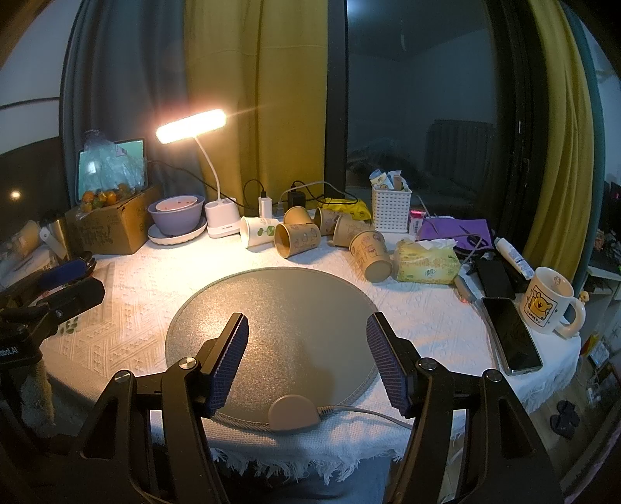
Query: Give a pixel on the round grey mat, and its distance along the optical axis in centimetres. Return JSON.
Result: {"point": [271, 341], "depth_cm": 30.0}
